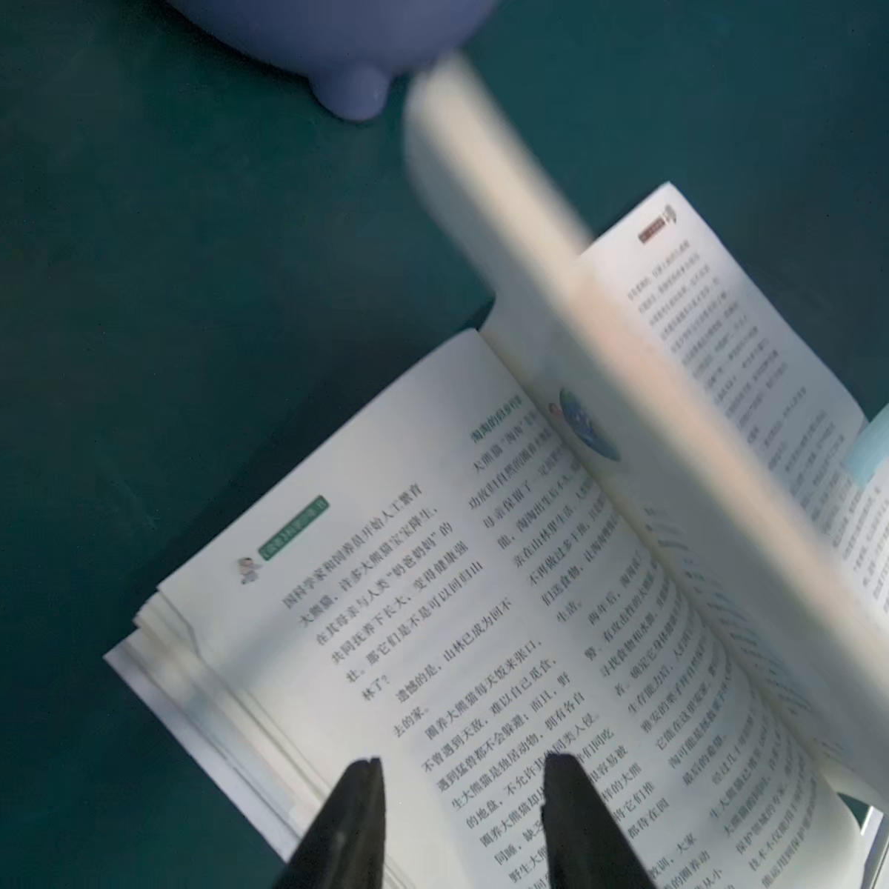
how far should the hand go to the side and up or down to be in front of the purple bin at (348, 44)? 0.047 meters to the left; 0.136 meters up.
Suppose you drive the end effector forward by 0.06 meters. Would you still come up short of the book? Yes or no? Yes.
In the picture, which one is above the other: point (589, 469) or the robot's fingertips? Point (589, 469).
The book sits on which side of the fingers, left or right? Right.
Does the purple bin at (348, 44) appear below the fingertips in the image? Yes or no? No.
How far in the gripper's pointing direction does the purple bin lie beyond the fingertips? Roughly 0.182 meters.
